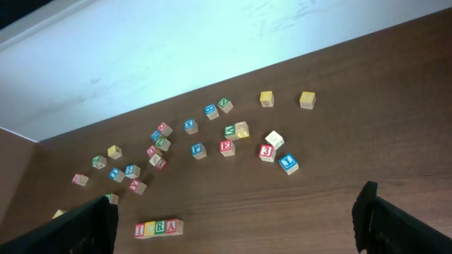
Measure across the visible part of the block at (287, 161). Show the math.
Physical span ≈ 3.8 cm
Endpoints: (284, 156), (294, 171)
Span in pixels = sqrt((294 - 284)^2 + (171 - 156)^2) = 18 px
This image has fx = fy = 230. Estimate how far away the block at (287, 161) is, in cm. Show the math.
Depth = focal length * physical span / span in pixels = 230 * 3.8 / 18 = 48.6 cm
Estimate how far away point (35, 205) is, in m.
0.80
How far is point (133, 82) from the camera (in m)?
0.75
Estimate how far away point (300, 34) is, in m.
0.64
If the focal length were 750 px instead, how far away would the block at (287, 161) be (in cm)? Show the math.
Depth = focal length * physical span / span in pixels = 750 * 3.8 / 18 = 158.3 cm
